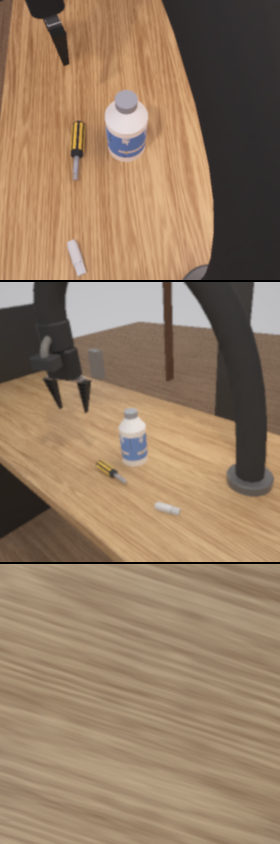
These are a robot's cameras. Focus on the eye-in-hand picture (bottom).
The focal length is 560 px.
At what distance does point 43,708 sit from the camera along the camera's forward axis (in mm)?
245

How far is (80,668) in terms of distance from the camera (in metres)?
0.246

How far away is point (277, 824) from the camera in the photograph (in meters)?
0.271

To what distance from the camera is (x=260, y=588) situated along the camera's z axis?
257 millimetres

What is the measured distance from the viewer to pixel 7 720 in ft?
0.796

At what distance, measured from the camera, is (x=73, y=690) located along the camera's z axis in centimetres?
24.7

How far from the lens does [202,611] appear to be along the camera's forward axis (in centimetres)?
25.3
